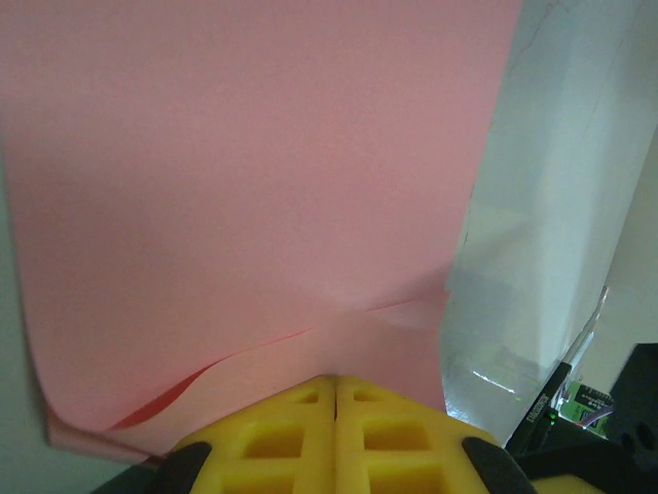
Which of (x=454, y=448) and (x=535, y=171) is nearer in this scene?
(x=454, y=448)

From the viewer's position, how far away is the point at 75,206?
0.144ft

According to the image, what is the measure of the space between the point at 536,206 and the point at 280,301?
0.148 meters

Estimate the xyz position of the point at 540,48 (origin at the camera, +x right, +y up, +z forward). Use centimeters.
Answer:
(6.9, 6.4, 13.0)

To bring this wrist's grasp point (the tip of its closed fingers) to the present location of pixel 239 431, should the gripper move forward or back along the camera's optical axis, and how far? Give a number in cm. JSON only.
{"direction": "back", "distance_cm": 2.6}

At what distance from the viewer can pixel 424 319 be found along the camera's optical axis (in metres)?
0.118

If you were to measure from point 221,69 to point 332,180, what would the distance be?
0.028 metres

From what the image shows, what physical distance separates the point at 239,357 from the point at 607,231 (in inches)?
16.23

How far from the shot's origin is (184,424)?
64 mm

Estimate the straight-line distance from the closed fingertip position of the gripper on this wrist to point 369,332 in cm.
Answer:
1.7

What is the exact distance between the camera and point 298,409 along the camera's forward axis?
0.244 feet

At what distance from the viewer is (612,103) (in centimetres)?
23.4

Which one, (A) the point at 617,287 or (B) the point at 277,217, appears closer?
(B) the point at 277,217

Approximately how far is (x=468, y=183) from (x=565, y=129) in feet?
0.312

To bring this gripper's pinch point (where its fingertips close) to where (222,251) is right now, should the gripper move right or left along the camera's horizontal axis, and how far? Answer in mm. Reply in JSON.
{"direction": "left", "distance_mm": 18}

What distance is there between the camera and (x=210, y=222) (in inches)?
2.27

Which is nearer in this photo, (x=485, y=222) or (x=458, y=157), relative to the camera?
(x=458, y=157)

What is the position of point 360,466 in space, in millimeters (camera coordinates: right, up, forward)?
(4, -31, 57)

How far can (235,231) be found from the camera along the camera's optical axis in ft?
0.202

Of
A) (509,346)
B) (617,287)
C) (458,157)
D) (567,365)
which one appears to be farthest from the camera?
(617,287)

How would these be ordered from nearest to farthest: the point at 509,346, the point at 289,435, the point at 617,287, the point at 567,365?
the point at 289,435
the point at 509,346
the point at 567,365
the point at 617,287

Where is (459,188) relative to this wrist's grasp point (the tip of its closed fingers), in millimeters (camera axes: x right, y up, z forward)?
(35, 51, 20)

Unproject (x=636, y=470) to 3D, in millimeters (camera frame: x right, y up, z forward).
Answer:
(71, -52, 93)

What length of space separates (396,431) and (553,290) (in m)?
0.236

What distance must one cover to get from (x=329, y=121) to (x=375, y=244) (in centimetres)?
3.2

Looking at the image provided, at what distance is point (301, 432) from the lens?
0.070 m

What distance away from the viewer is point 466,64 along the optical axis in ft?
0.321
